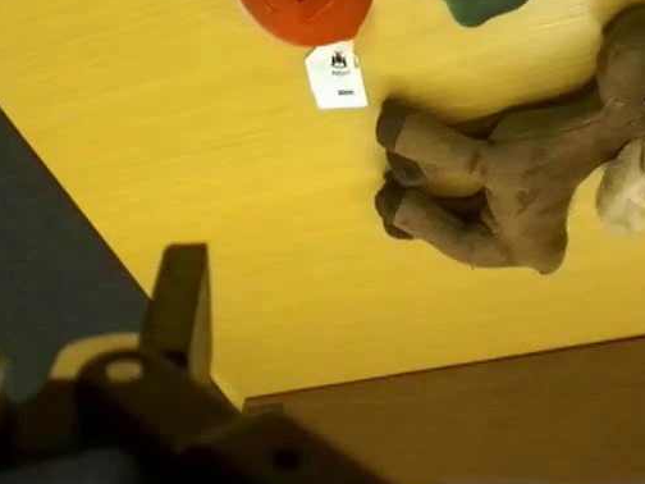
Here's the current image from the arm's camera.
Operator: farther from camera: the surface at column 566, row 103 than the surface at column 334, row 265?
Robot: no
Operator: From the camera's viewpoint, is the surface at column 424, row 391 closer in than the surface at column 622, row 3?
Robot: no
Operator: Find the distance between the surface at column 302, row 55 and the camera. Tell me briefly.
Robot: Approximately 0.572 meters.
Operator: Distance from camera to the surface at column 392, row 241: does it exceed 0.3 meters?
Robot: yes
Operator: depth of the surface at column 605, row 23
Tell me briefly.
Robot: Looks like 0.517 meters.
